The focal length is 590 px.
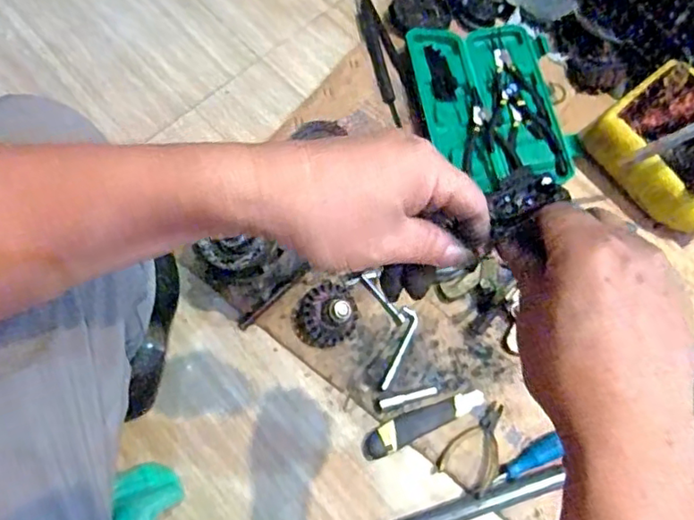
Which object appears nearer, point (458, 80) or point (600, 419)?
point (600, 419)

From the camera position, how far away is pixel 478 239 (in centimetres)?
31.3

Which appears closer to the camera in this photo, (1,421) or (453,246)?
(453,246)

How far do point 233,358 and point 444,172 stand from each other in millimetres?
594

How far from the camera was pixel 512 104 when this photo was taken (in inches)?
36.26

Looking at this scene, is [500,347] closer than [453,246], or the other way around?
[453,246]

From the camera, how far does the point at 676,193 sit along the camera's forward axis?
80.9 cm

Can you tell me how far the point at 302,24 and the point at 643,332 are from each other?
902 mm

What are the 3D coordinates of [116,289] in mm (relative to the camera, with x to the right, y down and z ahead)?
(-163, 21, 418)

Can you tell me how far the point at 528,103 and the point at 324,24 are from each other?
1.218ft

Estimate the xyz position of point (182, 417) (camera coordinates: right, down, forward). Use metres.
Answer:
(-0.221, 0.212, 0.794)

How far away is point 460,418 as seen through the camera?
773 mm

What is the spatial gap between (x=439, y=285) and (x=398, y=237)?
561 mm

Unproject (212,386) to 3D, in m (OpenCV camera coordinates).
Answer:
(-0.183, 0.172, 0.804)

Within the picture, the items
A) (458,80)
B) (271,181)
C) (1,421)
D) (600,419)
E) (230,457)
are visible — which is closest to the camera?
(600,419)

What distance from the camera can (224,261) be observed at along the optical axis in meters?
0.684

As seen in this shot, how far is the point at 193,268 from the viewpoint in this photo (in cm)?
86.1

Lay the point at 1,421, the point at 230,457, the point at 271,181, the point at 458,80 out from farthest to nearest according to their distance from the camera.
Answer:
the point at 458,80 > the point at 230,457 > the point at 1,421 > the point at 271,181

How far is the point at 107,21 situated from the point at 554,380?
1.010 metres

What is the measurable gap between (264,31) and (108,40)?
260 mm

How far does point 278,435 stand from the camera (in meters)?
0.781

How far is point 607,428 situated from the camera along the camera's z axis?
0.769 ft

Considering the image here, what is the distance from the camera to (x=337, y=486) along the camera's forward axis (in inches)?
29.91
